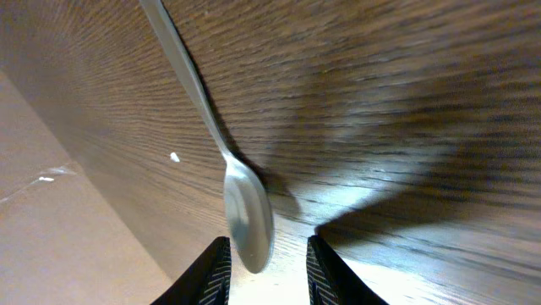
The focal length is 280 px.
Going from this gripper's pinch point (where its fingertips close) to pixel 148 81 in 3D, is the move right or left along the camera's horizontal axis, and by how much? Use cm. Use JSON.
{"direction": "left", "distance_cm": 4.8}

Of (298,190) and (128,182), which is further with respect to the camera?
(128,182)

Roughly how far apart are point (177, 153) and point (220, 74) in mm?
65

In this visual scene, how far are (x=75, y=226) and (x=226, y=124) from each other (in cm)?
42.5

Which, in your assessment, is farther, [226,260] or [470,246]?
[226,260]

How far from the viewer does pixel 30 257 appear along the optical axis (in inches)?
14.24

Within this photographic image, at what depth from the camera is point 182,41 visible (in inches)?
3.16

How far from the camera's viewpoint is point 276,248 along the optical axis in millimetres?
122

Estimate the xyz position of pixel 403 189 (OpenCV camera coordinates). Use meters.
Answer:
(0.029, 0.008, 0.060)

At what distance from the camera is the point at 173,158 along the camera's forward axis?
5.30 inches

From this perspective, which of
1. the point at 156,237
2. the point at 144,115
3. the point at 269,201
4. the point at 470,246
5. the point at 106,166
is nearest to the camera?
the point at 470,246

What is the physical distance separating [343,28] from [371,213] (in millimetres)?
46

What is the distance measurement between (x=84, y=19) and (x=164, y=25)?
0.197 ft

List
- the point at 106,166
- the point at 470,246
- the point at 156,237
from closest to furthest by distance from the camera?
the point at 470,246
the point at 106,166
the point at 156,237

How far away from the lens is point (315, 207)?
0.280 feet

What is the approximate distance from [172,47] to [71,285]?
1.518 feet

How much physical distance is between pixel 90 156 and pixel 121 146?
0.131 m

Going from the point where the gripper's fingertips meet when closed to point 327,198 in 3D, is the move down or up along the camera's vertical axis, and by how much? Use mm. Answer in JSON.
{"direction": "up", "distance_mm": 21}

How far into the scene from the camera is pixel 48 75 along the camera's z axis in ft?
0.676

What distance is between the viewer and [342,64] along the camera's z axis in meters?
0.053

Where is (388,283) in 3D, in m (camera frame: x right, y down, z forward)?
(0.036, 0.040, 0.084)

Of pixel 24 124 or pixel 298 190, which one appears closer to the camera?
pixel 298 190

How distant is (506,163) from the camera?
44 mm

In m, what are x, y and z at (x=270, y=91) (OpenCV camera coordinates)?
(0.000, -0.016, 0.069)

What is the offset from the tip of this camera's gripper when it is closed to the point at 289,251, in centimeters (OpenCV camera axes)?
(0.9, 0.7, 1.9)

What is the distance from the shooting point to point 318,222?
89mm

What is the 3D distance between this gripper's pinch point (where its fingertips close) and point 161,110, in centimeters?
7.2
